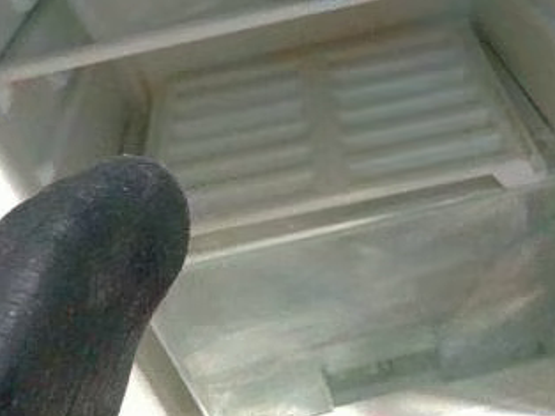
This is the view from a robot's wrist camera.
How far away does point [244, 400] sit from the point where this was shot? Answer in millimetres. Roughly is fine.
The camera is 691 millimetres from point [244, 400].
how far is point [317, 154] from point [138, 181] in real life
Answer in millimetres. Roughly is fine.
Just about 509 millimetres.
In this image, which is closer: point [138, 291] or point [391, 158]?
Point [138, 291], by the look of it.
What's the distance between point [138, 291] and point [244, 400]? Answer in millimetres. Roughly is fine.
My estimate is 622 millimetres.
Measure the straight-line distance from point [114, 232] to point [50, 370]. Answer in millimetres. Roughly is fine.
It's about 19 millimetres.
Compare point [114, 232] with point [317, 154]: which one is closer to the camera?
The closer one is point [114, 232].
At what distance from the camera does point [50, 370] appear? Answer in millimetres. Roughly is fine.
Depth: 70 millimetres.
